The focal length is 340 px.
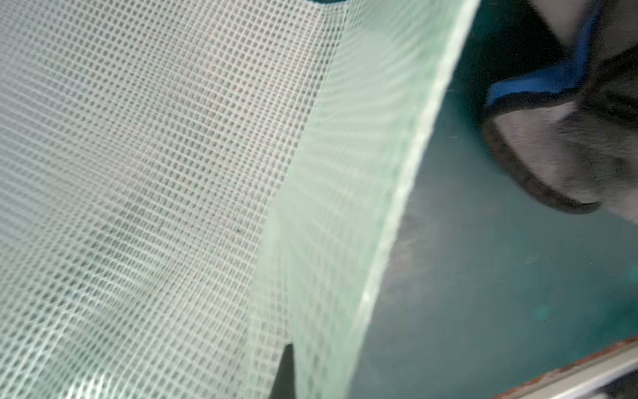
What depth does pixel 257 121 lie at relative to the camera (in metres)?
0.164

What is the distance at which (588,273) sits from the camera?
25.9 centimetres

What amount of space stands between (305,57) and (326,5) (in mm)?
29

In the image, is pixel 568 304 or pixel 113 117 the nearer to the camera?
pixel 113 117

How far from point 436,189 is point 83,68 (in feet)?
0.660

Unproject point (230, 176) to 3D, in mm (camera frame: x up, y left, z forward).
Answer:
(11, 42, 160)

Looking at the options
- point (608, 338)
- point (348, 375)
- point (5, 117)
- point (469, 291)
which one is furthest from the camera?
point (608, 338)

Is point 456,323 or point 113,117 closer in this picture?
point 113,117

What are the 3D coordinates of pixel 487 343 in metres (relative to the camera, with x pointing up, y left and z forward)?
(-0.098, -0.123, 0.256)

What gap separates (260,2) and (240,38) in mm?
20

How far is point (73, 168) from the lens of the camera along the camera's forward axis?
5.77 inches

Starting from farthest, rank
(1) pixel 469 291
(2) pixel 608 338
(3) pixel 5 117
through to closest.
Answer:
(2) pixel 608 338 → (1) pixel 469 291 → (3) pixel 5 117

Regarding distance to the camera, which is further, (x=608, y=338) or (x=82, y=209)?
(x=608, y=338)

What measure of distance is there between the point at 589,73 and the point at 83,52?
231mm

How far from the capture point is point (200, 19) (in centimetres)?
16.1

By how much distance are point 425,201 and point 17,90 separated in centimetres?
21.8

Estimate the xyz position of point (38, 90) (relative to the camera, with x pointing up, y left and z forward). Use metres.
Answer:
(0.046, 0.126, 0.146)

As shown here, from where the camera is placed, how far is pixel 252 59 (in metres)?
0.165

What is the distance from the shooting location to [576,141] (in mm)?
172

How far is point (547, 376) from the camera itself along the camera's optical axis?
0.909 ft

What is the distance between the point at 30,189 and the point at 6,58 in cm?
5.6

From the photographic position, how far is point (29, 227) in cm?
13.8

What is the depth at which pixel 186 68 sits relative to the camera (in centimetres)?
16.1
